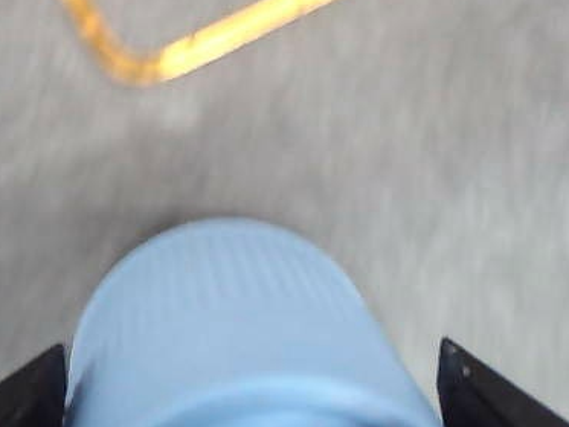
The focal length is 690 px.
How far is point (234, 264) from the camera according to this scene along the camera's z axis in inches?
6.90

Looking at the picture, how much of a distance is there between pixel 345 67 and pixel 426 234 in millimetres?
56

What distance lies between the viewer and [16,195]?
18.9 centimetres

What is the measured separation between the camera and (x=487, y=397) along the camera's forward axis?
0.107m

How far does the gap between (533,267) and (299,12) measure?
0.106m

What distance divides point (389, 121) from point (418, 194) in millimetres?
24

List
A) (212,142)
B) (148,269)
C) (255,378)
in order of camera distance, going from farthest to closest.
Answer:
(212,142) → (148,269) → (255,378)

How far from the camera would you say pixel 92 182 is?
7.61 inches

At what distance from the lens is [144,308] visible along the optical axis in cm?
13.2

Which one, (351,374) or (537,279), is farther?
(537,279)

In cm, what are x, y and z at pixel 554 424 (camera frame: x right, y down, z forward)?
(3.8, 3.0, 10.1)

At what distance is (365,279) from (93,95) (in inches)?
3.77

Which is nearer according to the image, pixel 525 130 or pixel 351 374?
pixel 351 374

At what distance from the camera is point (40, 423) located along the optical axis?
106 millimetres

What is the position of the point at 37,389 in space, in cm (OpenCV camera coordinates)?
(-3.8, 2.7, 10.6)

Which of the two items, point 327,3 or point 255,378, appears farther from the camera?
point 327,3

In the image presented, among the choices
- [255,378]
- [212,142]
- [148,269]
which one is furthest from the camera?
[212,142]

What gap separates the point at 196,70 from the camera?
19.9 cm

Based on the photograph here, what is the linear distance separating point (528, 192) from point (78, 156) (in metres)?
0.136

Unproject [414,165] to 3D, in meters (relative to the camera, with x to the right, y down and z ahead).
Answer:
(0.039, -0.015, 0.212)

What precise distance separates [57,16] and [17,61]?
0.67 inches

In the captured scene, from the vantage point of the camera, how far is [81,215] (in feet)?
0.631

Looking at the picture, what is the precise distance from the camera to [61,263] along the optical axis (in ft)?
0.628
